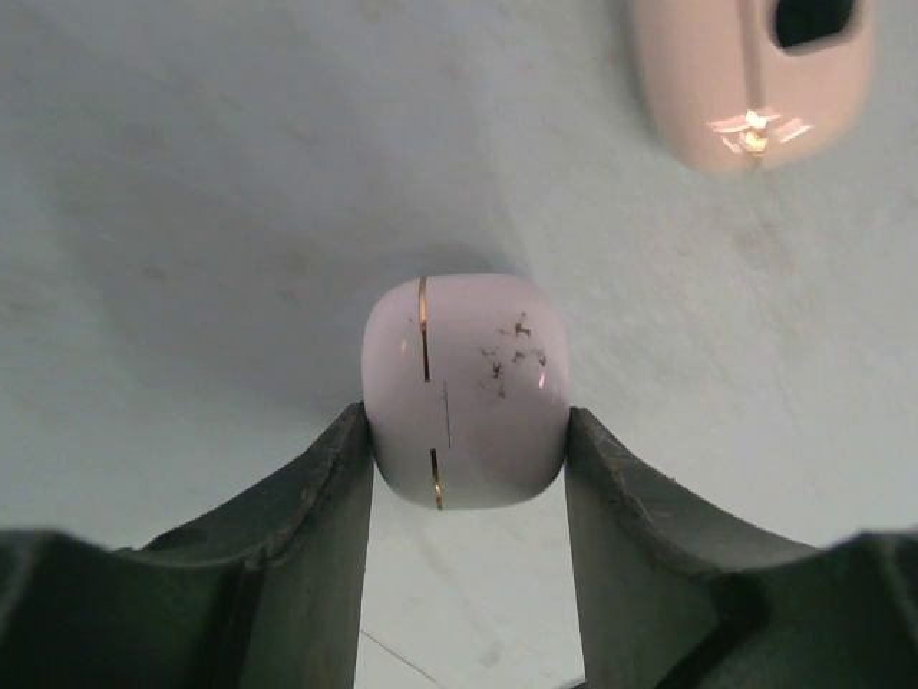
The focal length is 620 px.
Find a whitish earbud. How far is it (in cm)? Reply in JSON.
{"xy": [466, 373], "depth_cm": 12.8}
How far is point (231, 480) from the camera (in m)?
0.153
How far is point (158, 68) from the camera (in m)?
0.123
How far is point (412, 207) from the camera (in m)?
0.138
